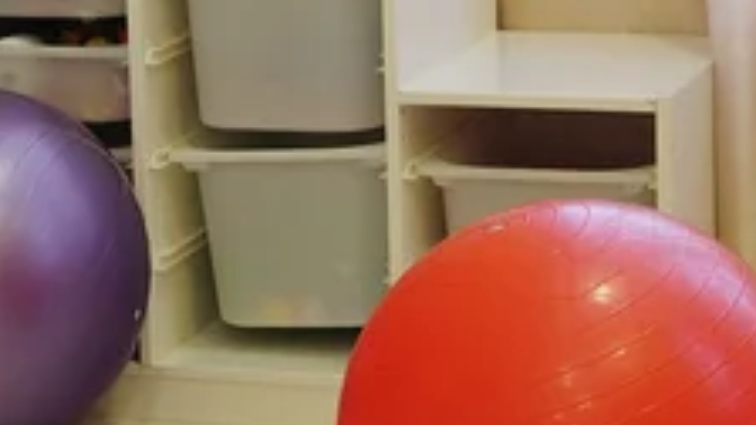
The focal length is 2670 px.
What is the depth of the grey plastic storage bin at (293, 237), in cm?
354.3
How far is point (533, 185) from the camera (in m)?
3.41
